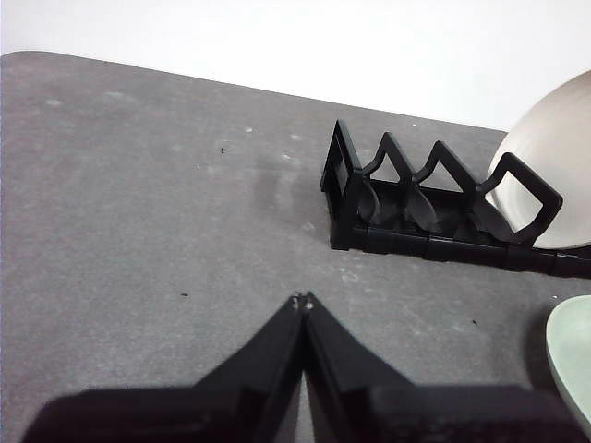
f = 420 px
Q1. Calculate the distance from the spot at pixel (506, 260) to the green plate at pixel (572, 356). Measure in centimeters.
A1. 10.9 centimeters

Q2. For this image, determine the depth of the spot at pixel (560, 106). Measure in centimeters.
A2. 45.3 centimeters

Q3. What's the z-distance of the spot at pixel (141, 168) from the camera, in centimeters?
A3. 41.9 centimeters

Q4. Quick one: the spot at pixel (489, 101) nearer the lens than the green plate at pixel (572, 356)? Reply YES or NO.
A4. NO

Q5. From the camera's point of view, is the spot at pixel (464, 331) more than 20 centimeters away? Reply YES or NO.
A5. YES

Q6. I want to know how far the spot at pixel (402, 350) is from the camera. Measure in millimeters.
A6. 286 millimeters

